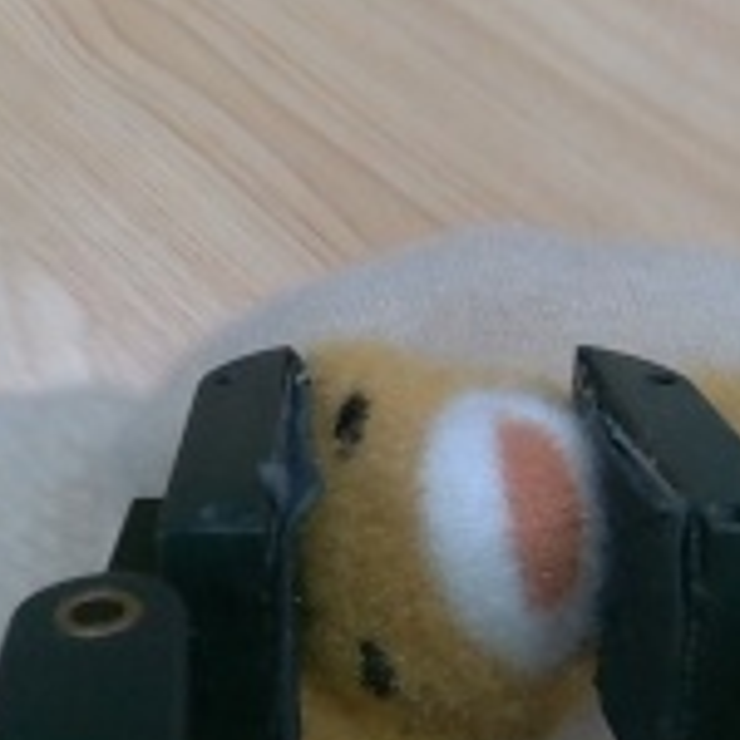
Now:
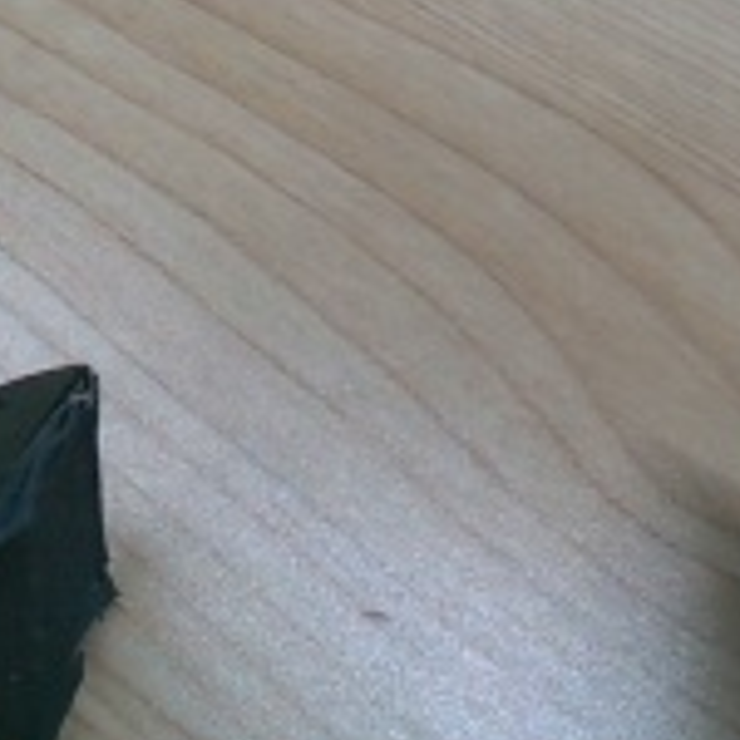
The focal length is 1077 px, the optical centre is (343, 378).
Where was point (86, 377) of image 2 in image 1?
on the gripper
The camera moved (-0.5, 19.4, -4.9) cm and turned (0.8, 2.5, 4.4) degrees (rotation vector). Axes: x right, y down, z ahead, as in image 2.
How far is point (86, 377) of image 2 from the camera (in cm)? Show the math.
Same point in image 1: it moves with the camera, so can't triangulate
Depth by eye ≈ 9.0 cm
